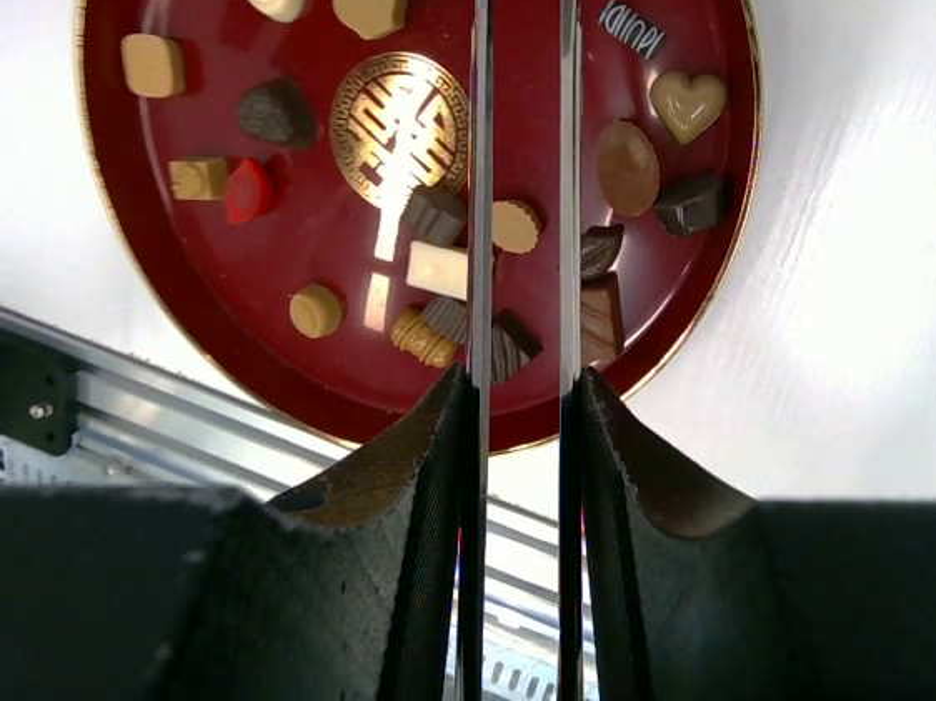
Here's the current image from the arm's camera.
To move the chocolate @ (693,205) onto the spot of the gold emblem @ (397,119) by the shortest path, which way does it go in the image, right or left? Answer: left
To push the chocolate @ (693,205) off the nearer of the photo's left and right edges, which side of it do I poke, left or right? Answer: left
